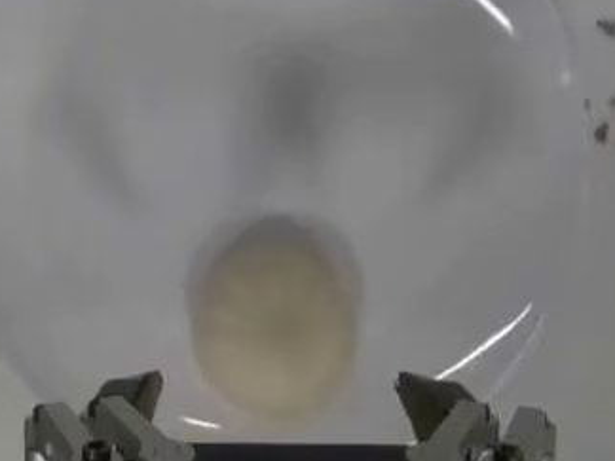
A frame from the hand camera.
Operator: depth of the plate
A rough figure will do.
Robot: Its depth is about 12 in.
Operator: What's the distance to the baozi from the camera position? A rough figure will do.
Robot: I'd say 13 in.
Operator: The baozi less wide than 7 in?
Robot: Yes.
